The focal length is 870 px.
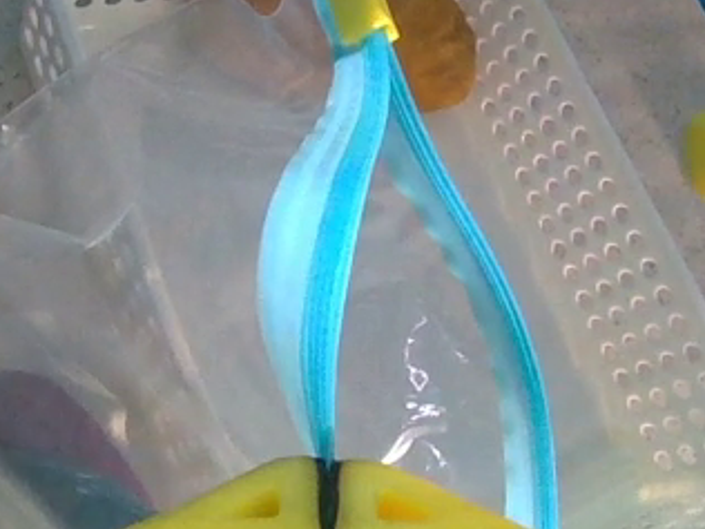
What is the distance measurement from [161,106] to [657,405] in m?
0.28

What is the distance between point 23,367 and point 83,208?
0.08 meters

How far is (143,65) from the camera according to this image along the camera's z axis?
41.1 cm

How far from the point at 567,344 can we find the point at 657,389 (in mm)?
54

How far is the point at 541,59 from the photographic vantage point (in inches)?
17.91

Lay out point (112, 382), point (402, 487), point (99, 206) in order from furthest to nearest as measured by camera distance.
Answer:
point (99, 206)
point (112, 382)
point (402, 487)

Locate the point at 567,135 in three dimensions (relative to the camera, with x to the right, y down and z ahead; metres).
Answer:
(0.112, -0.068, 0.452)

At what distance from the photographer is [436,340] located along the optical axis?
433mm

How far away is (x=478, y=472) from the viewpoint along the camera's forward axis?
0.42 metres

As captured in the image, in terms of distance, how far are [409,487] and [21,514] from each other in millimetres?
267

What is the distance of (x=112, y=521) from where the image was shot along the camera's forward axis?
32.5cm

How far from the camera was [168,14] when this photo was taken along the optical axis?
411mm

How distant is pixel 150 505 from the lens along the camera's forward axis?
335 millimetres

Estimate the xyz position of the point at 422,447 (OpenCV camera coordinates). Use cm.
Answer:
(3.2, 8.4, 41.0)

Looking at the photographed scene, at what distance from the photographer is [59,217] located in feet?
1.22

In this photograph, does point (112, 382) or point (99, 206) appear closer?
point (112, 382)

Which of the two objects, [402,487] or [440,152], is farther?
[440,152]

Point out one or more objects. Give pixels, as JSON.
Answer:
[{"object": "yellow slider", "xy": [358, 5]}]
